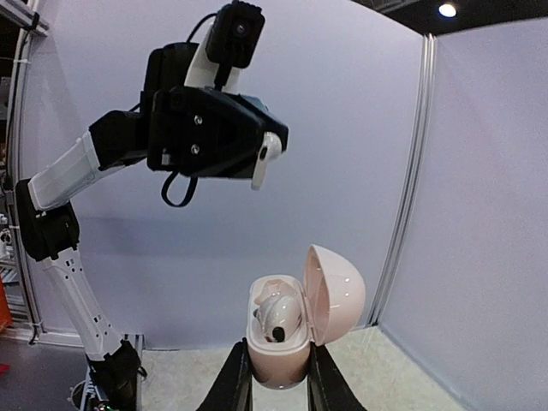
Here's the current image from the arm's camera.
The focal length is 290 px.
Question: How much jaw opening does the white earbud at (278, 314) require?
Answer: 13mm.

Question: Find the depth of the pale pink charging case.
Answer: 78mm.

